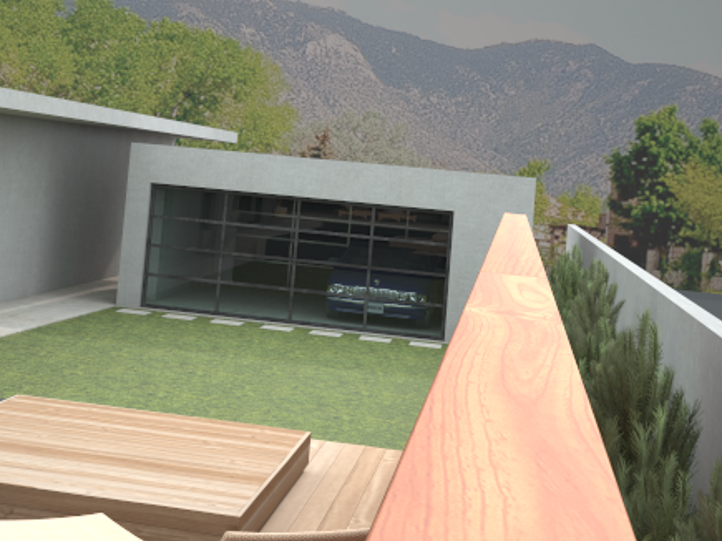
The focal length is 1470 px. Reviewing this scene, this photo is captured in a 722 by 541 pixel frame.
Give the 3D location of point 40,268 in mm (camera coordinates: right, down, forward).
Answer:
(-5578, -12, 25506)

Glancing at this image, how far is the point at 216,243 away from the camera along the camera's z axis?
81.9ft

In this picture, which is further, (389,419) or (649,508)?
(389,419)

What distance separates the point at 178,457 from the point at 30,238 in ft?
55.6

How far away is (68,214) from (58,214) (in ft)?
1.99

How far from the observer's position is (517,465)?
1.10 m

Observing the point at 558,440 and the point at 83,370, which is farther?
the point at 83,370

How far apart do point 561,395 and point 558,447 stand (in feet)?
0.97

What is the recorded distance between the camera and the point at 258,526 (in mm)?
7881

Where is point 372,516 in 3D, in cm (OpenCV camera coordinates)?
(5, 137, 870)

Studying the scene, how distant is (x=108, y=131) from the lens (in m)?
28.8

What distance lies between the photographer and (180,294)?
25076mm

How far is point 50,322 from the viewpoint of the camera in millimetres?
21498

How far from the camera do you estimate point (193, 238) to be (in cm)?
2501

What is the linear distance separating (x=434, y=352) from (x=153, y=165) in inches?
228

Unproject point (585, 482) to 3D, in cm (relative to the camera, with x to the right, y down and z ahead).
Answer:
(15, 14, 106)

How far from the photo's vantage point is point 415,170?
24.4 metres

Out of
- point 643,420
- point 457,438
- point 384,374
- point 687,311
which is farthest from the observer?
point 384,374

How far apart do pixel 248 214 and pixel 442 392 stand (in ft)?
77.3

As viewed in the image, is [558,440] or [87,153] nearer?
[558,440]

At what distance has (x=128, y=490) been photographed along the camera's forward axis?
298 inches

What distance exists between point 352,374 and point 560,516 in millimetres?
18533

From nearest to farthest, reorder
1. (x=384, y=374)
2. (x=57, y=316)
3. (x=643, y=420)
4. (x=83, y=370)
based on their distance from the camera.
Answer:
(x=643, y=420) → (x=83, y=370) → (x=384, y=374) → (x=57, y=316)
